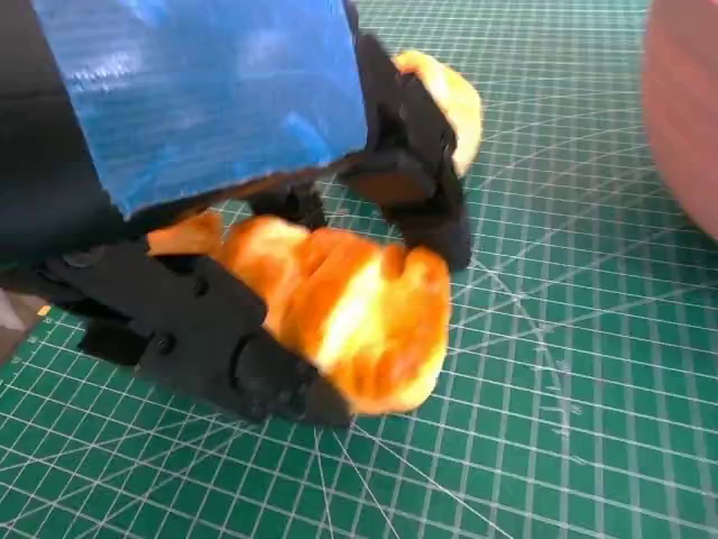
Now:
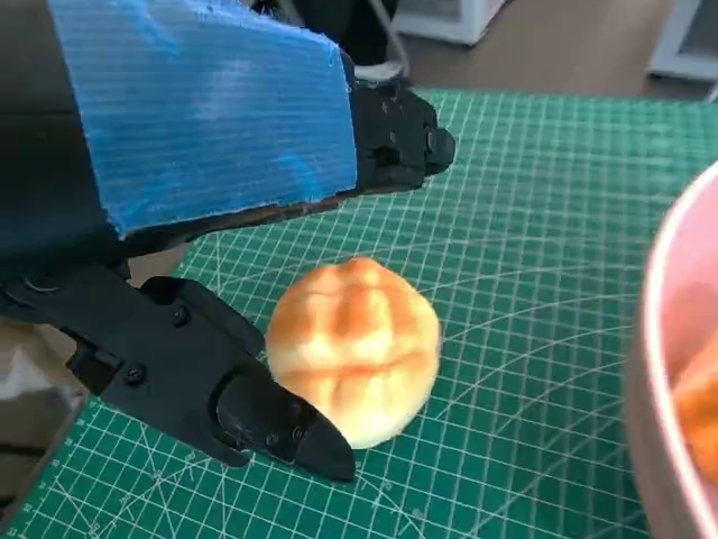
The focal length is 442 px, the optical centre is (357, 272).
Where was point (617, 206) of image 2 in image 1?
[619, 57]
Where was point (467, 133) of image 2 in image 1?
[483, 16]
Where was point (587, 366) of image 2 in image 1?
[604, 152]
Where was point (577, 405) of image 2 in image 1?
[599, 175]
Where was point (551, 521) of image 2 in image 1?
[585, 244]
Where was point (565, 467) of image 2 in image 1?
[594, 212]
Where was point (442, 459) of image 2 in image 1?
[485, 213]
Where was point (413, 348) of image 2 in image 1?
[464, 104]
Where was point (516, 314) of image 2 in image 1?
[539, 124]
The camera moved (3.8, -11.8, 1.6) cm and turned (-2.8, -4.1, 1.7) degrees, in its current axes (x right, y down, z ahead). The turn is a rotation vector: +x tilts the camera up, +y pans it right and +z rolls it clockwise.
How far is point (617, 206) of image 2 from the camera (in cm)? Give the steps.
In image 1: (619, 57)
Lens distortion: small
Corrected for the turn = (619, 57) rotated by (2.8, 4.1, -1.7) degrees = (664, 10)
Shift in y = 10 - 206 = -196 px
Pixels from centre = 10 - 272 = -262 px
Depth = (focal length × move down - pixels from centre × move ahead) / shift = (442 × (-11.8) - (-262) × 1.6) / (-196) = (-5215.6 - (-419.2)) / (-196) = -4796.4 / (-196) = 24.5 cm
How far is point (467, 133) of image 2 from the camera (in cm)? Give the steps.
In image 1: (483, 16)
Lens distortion: small
Corrected for the turn = (483, 16) rotated by (2.8, 4.1, -1.7) degrees = (514, -25)
Shift in y = -25 - 133 = -158 px
Pixels from centre = -25 - 272 = -297 px
Depth = (focal length × move down - pixels from centre × move ahead) / shift = (442 × (-11.8) - (-297) × 1.6) / (-158) = (-5215.6 - (-475.2)) / (-158) = -4740.4 / (-158) = 30.0 cm
